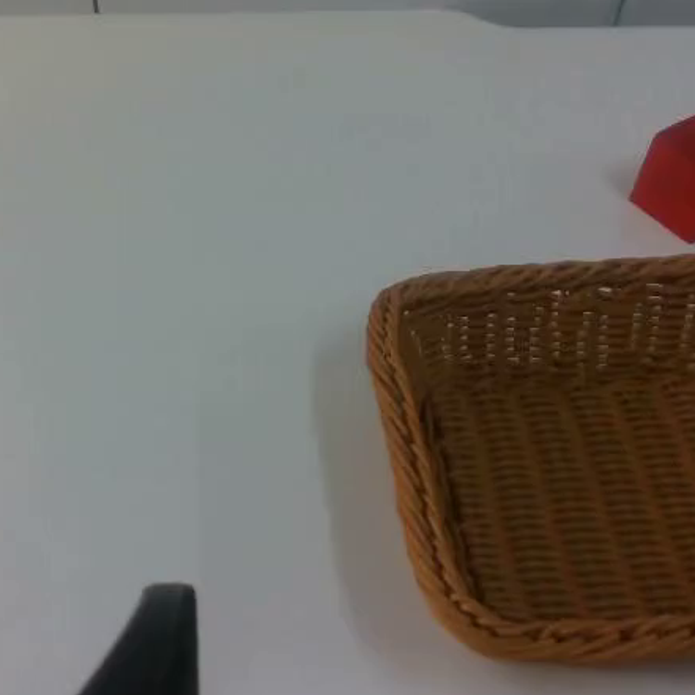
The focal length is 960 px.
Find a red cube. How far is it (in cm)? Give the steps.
Location: (683, 174)
Edges: (675, 123), (675, 235)
Span in the image = 235 - 123 = 112 px
Actual span ≈ 6.4 cm
Distance = focal length × actual span / span in the image = 960 × 6.4 / 112 = 54.9 cm
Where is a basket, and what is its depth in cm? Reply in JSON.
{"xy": [407, 459], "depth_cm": 39.9}
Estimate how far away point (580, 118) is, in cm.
64.9
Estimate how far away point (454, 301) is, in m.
0.465
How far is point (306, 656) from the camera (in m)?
0.410
